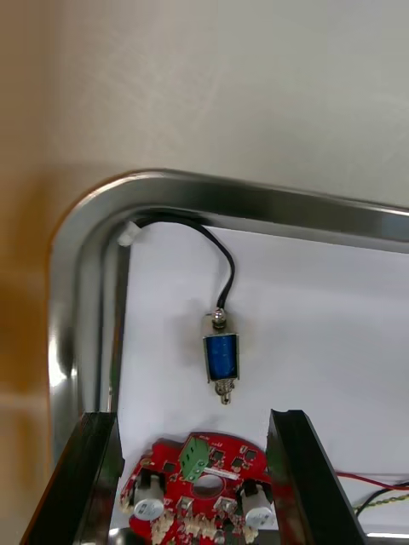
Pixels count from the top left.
How far off is the spot at (74,342) from the circuit board @ (201,494) in centimetres? Digits only.
14.1

Depth ordering question: the circuit board @ (201,494) in front of the spot at (74,342) relative to the camera? True or false?
False.

Tell me how far into the scene the spot at (37,25) sits, measured from the camera. (Unit: centimetres) Digits only.
11.0

how much farther is the spot at (191,315) compared to the spot at (169,33)
(Unit: centimetres) Digits only.
4.2

Which of these two is further from the camera: the spot at (142,384), the spot at (140,71)?
spot at (142,384)

Quick check: how far is the spot at (191,315) from the spot at (142,384) in centimetres? Digits only.
4.7

Camera-to-spot at (31,146) range in centimetres? Digits only.
12.5

